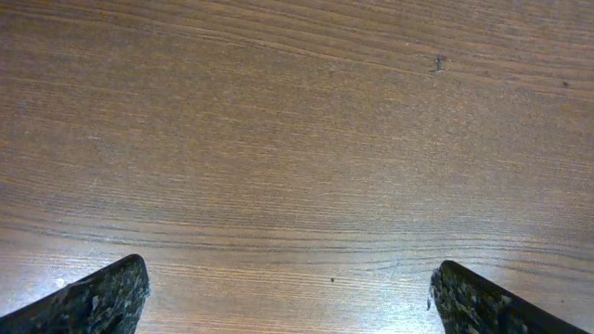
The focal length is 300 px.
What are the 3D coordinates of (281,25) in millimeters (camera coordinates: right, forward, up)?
(-12, 226, 107)

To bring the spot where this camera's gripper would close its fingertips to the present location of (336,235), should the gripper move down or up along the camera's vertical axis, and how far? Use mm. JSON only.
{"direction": "down", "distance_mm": 23}

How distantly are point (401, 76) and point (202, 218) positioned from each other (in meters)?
0.20

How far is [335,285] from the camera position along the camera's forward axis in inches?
10.23

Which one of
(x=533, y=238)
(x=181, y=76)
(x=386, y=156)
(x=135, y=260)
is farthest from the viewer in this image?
(x=533, y=238)

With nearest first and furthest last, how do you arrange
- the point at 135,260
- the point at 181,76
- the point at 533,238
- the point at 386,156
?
the point at 135,260 < the point at 181,76 < the point at 386,156 < the point at 533,238

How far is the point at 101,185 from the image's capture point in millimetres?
229

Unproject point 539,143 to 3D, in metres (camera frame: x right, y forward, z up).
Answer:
(0.211, 0.260, 0.021)

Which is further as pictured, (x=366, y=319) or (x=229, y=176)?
(x=366, y=319)

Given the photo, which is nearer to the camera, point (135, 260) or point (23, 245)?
point (135, 260)

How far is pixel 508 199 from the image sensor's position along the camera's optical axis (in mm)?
265

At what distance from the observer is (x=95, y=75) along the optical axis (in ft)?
0.71

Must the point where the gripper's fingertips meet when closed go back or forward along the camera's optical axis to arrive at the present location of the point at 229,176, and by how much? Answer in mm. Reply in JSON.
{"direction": "forward", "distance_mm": 143}

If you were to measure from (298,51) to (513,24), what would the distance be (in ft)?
0.59

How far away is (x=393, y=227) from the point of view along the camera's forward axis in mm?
258

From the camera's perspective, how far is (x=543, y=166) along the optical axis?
10.37 inches

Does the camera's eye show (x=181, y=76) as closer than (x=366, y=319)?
Yes

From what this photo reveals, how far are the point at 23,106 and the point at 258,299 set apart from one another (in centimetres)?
23.1

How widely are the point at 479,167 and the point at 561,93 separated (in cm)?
9.5

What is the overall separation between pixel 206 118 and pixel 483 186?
9.42 inches

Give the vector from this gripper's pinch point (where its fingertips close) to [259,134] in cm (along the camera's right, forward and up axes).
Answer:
(-2.9, 14.0, 6.0)

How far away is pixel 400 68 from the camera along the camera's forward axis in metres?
0.24

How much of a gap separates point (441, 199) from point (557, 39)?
164 millimetres

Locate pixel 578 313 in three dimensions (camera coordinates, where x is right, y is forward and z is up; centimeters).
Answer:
(27.2, 28.9, -14.1)

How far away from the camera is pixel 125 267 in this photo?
0.270 ft

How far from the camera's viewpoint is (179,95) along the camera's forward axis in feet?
0.74

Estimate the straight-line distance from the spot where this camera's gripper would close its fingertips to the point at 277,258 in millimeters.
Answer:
162
